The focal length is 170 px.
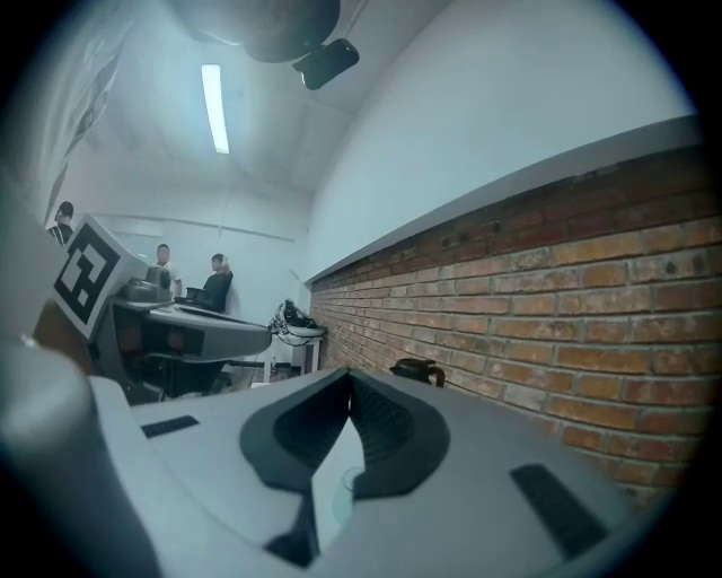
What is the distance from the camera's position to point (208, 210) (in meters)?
1.982

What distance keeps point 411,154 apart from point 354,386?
80.7cm

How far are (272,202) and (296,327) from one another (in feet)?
6.931

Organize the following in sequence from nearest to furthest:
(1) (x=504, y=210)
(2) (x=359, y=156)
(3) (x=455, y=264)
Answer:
1. (1) (x=504, y=210)
2. (3) (x=455, y=264)
3. (2) (x=359, y=156)

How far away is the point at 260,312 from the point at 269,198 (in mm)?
1818

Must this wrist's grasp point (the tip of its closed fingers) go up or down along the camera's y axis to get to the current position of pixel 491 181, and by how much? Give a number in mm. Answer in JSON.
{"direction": "up", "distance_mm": 309}

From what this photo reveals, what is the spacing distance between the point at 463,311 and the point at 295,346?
1470mm

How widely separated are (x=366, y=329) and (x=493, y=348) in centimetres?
70.1

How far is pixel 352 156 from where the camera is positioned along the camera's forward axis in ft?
4.056

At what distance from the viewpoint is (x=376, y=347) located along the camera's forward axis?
87.9cm

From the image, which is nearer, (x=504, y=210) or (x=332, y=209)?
(x=504, y=210)

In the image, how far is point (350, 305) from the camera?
1.244m

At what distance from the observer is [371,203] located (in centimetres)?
83.6

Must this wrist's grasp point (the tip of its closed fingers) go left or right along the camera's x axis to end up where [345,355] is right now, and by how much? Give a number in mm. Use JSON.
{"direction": "left", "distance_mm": 56}

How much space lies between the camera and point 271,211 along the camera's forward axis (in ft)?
7.960

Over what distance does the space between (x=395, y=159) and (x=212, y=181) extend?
3.012 metres

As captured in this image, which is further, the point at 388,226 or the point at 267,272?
the point at 267,272

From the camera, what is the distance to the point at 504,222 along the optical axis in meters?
0.382

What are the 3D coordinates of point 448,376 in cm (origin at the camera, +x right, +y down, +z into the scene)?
(31.1, 29.1, 48.7)

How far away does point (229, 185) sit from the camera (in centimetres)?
212.1

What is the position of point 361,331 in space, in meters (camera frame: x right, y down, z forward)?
(0.044, 0.268, 1.049)

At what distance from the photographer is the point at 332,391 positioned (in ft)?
0.296

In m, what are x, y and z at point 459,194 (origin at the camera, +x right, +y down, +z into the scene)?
(0.286, -0.255, 0.386)

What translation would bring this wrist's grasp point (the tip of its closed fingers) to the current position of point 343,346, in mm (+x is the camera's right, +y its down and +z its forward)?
(-76, 380, 1140)

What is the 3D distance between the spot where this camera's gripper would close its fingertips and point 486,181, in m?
0.498

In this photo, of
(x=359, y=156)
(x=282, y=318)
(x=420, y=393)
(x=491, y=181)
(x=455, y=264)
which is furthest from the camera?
(x=282, y=318)
